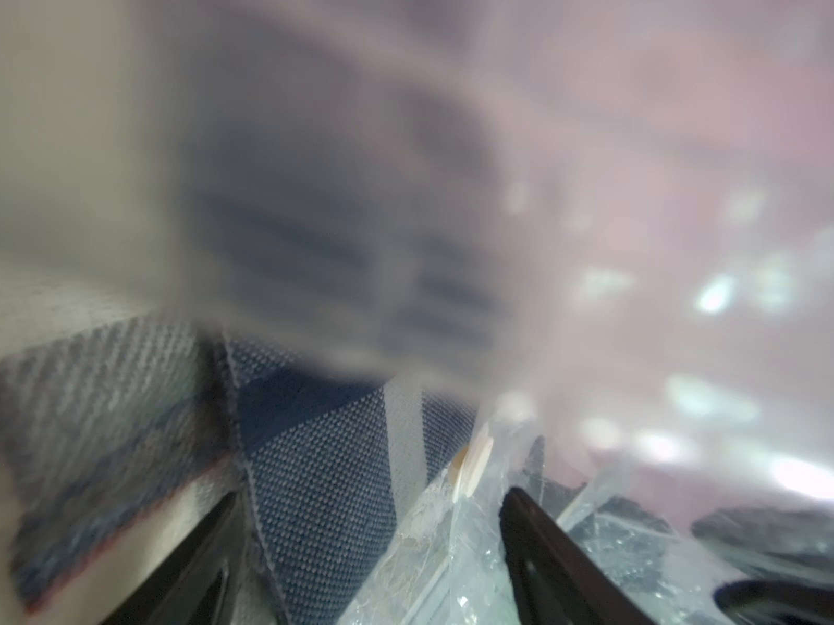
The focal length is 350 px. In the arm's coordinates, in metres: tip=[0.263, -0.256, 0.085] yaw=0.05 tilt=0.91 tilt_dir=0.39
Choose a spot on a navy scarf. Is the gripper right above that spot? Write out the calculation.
Navy scarf: pixel (324, 486)
Spot straight below the gripper: (308, 461)
Offset right in the image ≈ 0.004 m
Offset up in the image ≈ -0.010 m
Image right, in the arm's axes = (cos(yaw), sin(yaw)) = (cos(0.05), sin(0.05)) = (0.999, 0.050)
Image up, in the arm's axes = (-sin(yaw), cos(yaw)) = (-0.050, 0.999)
Move = offset right * image right + offset up * image up = 0.004 * (0.999, 0.050) + (-0.010) * (-0.050, 0.999) = (0.004, -0.010) m
Goal = tip + move = (0.263, -0.256) + (0.004, -0.010) = (0.267, -0.266) m
Distance to move = sqrt(0.004^2 + (-0.010)^2) = 0.011 m
Lined up (within 0.02 m)? 0.011 < 0.02, so yes
